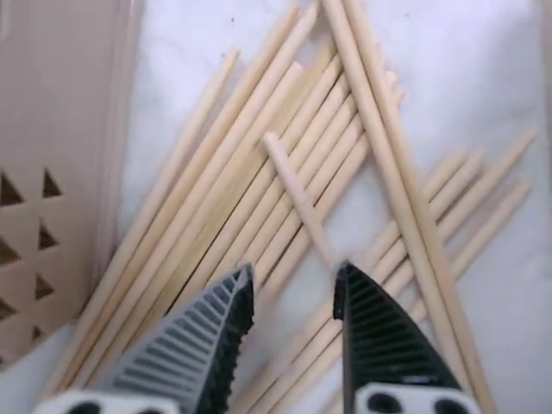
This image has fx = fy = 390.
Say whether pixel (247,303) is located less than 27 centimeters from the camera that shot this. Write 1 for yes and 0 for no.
1

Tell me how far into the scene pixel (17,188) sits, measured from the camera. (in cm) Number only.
10.1

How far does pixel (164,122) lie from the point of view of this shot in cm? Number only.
14.6

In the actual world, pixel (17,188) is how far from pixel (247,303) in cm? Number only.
7.2

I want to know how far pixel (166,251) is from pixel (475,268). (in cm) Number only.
11.1

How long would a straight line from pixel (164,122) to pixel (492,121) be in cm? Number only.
11.5

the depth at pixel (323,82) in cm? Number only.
13.6

